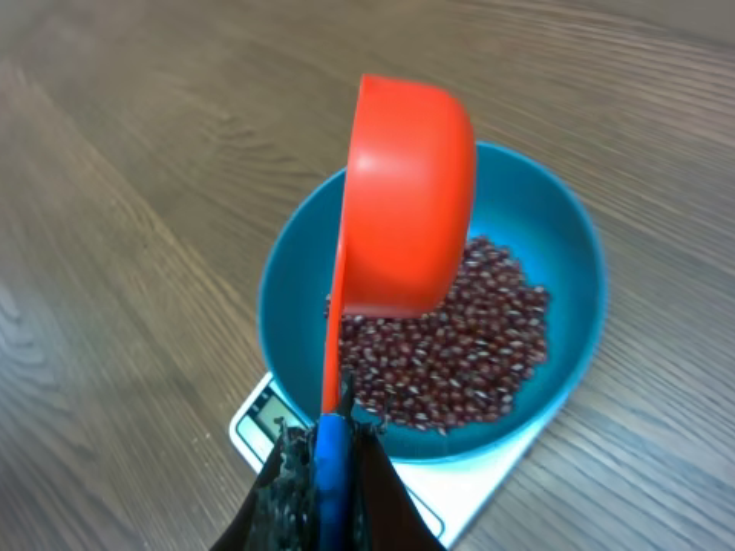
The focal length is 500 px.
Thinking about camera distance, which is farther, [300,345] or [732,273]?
[732,273]

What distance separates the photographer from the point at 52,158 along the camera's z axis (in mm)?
558

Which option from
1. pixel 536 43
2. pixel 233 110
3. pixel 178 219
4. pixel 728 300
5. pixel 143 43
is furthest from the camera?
pixel 143 43

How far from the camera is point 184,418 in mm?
363

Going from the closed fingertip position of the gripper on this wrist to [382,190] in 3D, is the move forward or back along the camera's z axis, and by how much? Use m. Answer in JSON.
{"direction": "forward", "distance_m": 0.031}

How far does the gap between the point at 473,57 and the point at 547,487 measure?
34.4 centimetres

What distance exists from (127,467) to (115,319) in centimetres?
13.0

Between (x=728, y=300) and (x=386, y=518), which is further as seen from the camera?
(x=728, y=300)

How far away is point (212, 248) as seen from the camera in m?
0.425

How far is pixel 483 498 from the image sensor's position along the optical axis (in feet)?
0.878

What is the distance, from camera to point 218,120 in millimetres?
496

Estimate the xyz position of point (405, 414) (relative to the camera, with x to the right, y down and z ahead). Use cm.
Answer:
(2.0, 7.4, 26.8)

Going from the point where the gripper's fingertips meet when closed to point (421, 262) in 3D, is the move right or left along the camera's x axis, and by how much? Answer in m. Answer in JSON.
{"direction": "right", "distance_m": 0.019}

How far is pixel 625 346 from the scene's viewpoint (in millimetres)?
300

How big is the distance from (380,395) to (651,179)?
9.22 inches

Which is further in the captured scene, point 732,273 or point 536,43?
point 536,43

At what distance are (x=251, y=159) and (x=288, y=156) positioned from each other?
0.038 meters

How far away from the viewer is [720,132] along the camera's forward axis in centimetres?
34.0

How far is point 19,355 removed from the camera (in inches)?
17.31

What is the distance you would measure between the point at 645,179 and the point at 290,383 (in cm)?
27.1

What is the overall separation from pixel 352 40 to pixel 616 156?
0.905ft

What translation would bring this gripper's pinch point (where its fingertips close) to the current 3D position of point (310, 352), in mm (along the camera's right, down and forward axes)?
(-28, 10, 187)

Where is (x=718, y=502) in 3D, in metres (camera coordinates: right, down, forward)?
(0.176, 0.114, 0.257)

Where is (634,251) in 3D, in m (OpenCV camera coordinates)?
(0.169, -0.015, 0.323)

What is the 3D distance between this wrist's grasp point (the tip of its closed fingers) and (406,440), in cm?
17.2

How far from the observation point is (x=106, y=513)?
0.348 m

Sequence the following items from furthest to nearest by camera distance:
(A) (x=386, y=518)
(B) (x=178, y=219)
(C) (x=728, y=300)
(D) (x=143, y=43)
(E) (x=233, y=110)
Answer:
(D) (x=143, y=43) > (E) (x=233, y=110) > (B) (x=178, y=219) > (C) (x=728, y=300) > (A) (x=386, y=518)
